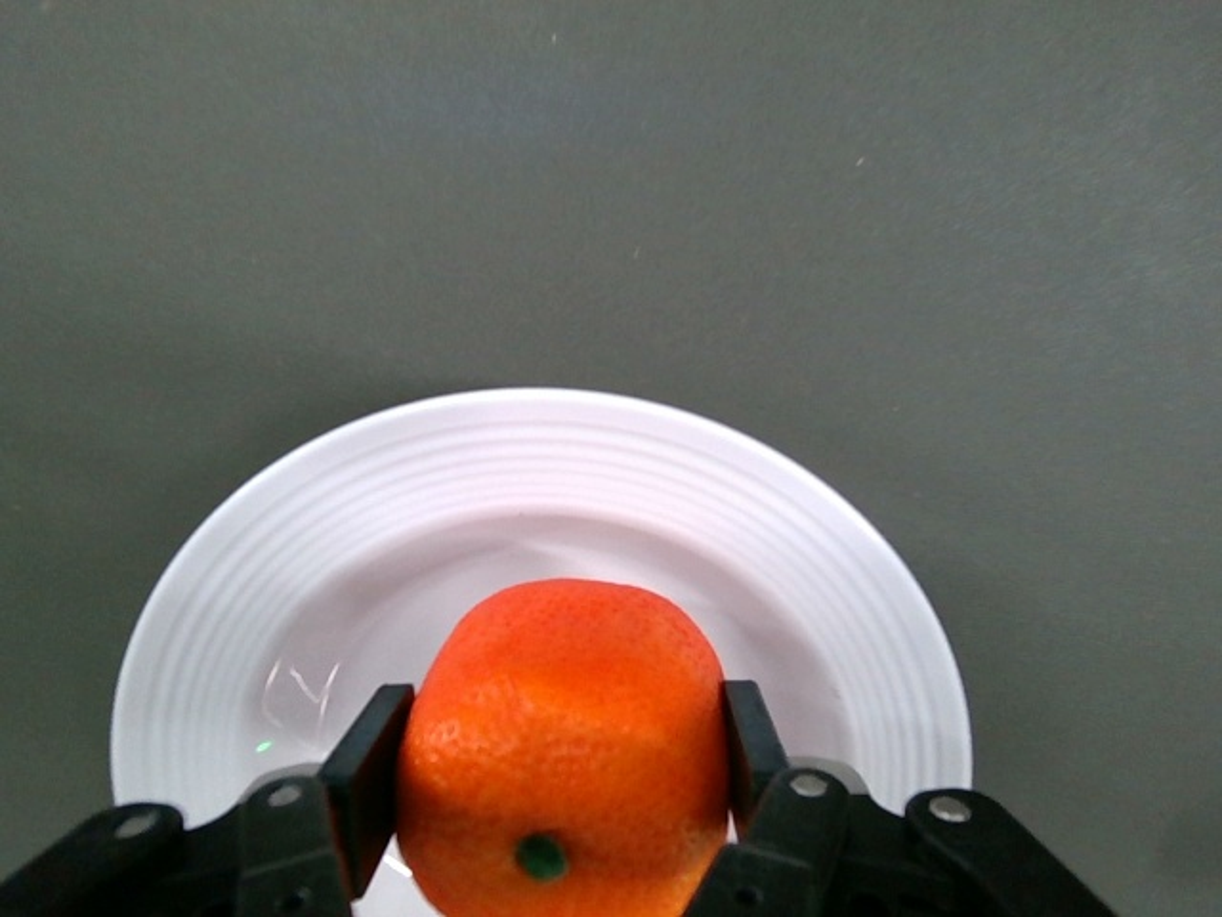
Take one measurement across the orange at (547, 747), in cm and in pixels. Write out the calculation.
Physical size ≈ 6.0 cm
Edges: (401, 747), (724, 747)
Size in pixels = 724 - 401 = 323 px
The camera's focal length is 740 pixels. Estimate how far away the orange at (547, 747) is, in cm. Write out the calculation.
Distance from the camera = focal length × physical size / size in pixels = 740 × 6.0 / 323 = 13.7 cm
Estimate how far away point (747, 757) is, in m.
0.126
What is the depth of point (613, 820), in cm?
12.5
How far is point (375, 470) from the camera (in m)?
0.174
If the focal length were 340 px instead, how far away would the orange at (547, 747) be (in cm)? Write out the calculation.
Distance from the camera = focal length × physical size / size in pixels = 340 × 6.0 / 323 = 6.3 cm
